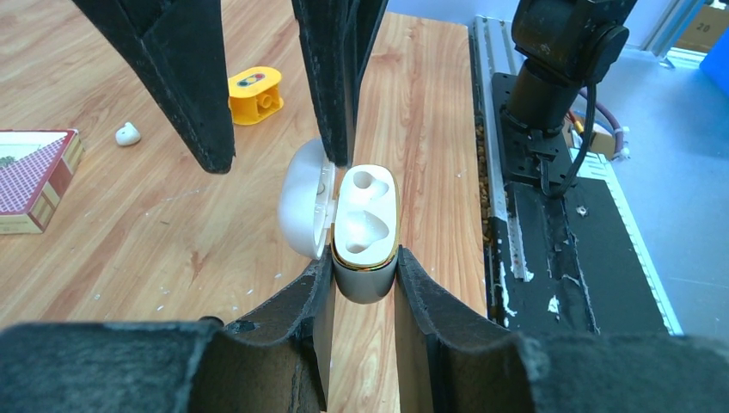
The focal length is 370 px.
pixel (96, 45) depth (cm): 43
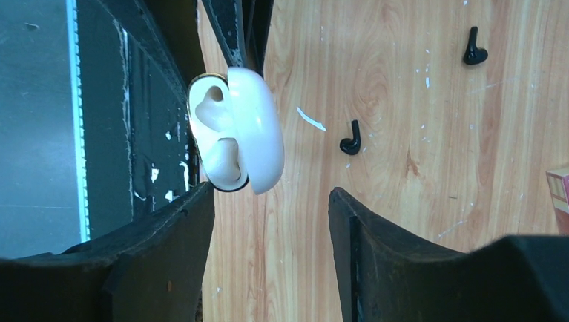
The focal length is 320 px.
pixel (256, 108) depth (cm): 12
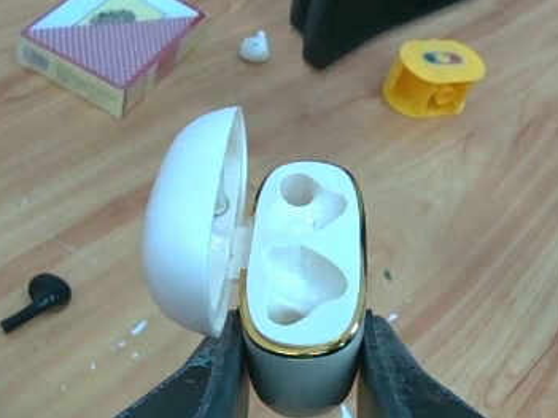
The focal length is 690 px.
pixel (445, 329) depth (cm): 35
